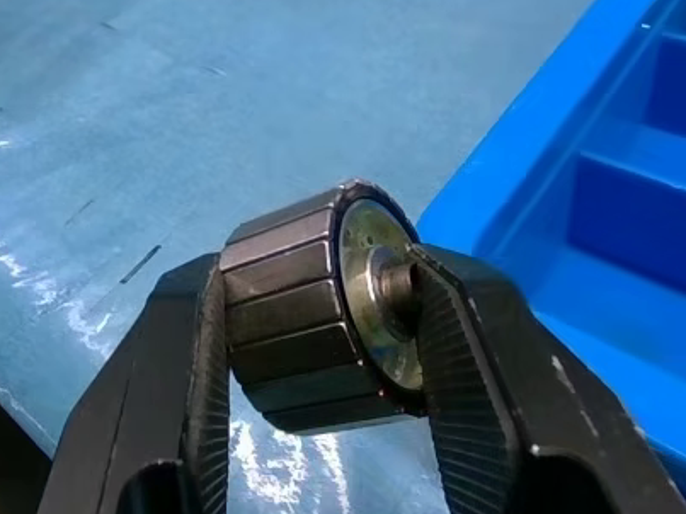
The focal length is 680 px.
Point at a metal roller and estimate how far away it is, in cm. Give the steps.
Location: (315, 269)
Edges: (312, 198), (338, 427)
Apparent size = √((338 − 312)² + (427 − 198)²) = 230 px
Actual size ≈ 3.3 cm
Depth = focal length × actual size ÷ apparent size = 680 × 3.3 ÷ 230 = 9.8 cm
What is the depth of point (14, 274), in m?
0.229
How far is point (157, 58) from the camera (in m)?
0.301
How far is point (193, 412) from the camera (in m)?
0.066
